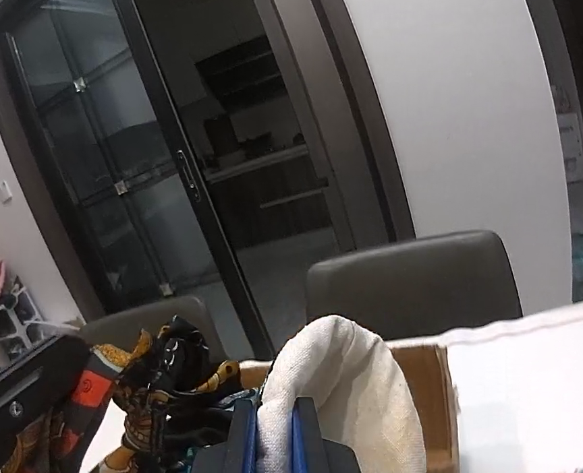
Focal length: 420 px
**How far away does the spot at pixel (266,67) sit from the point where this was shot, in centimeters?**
About 334.9 cm.

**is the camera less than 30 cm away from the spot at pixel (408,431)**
Yes.

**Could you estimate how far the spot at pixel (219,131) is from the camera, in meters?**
It's roughly 3.762 m from the lens.

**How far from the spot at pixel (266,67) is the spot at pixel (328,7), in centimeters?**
Looks like 229.5 cm.

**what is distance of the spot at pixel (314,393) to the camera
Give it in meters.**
Estimated at 0.122 m.

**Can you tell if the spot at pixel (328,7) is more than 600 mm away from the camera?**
Yes.

